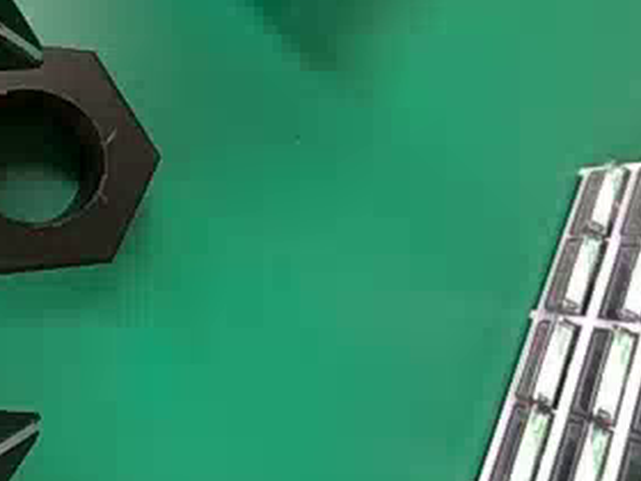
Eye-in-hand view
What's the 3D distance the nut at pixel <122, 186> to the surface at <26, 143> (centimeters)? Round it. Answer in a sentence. The real-world distance between the nut at pixel <122, 186> and the surface at <26, 143> is approximately 6 centimeters.
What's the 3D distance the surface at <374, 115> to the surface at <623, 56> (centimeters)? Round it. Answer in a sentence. The real-world distance between the surface at <374, 115> and the surface at <623, 56> is approximately 39 centimeters.
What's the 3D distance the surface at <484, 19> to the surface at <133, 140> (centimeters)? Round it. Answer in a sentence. The real-world distance between the surface at <484, 19> and the surface at <133, 140> is approximately 34 centimeters.
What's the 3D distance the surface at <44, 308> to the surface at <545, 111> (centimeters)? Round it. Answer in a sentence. The real-world distance between the surface at <44, 308> and the surface at <545, 111> is approximately 45 centimeters.
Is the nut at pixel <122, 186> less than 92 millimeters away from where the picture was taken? No.
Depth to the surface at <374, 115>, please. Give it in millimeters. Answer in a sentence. The camera is separated from the surface at <374, 115> by 350 millimeters.
